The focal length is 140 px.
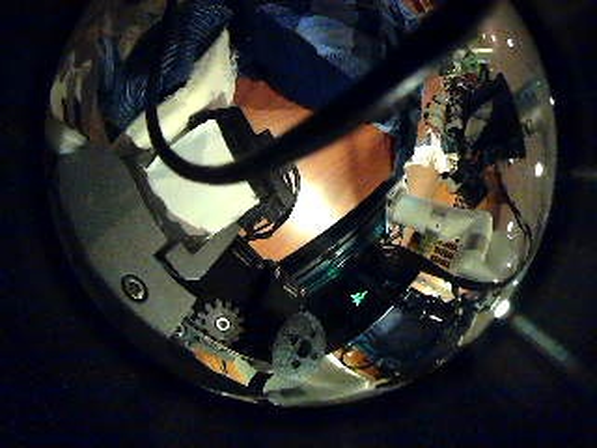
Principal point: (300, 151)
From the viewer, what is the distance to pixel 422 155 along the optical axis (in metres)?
0.71

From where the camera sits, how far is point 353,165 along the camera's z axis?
0.585 ft

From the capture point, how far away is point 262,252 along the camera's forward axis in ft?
0.43

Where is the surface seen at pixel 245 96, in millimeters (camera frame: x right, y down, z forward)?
(-46, -46, 108)

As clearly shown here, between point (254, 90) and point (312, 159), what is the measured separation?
87 mm

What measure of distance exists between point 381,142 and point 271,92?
0.592 ft

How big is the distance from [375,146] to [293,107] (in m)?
0.14

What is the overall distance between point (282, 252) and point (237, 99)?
0.17m

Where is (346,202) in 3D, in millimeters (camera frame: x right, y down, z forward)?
(62, 70, 181)

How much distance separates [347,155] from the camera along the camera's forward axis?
6.72 inches

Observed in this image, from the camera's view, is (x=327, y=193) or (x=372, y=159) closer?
(x=327, y=193)

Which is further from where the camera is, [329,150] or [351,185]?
[351,185]

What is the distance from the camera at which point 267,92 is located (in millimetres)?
116

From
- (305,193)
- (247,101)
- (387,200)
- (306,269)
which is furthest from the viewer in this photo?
(387,200)

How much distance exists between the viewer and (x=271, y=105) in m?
0.12

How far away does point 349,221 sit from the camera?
12.04 inches

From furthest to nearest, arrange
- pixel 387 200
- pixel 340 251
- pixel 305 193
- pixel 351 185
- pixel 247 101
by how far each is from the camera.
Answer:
pixel 387 200, pixel 340 251, pixel 351 185, pixel 305 193, pixel 247 101

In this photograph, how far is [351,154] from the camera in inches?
6.83

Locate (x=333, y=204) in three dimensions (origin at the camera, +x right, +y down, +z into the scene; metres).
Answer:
(0.041, 0.067, 0.170)

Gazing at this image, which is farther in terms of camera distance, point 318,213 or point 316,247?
point 316,247

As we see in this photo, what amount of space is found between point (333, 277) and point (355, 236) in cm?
13.7

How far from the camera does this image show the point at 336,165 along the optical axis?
164 mm

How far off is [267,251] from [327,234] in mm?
202
